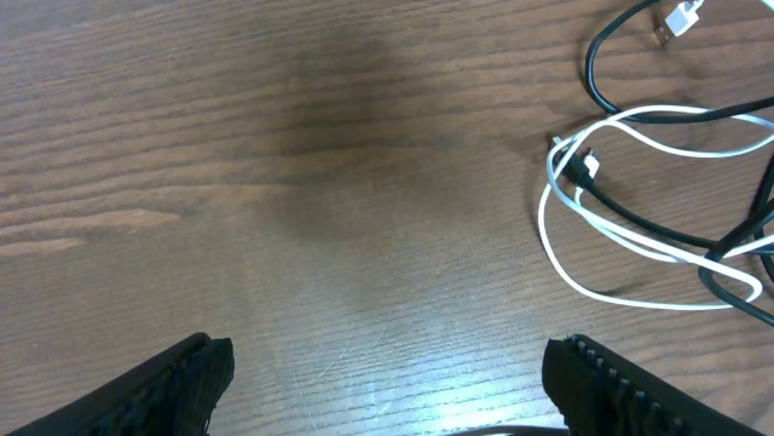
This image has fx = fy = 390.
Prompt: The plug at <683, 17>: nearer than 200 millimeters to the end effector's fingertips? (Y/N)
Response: N.

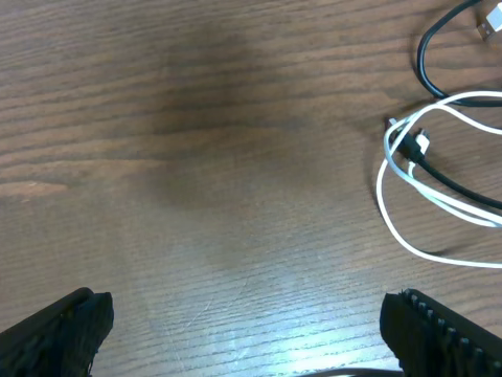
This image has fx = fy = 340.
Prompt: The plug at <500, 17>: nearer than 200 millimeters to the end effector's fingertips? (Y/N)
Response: N.

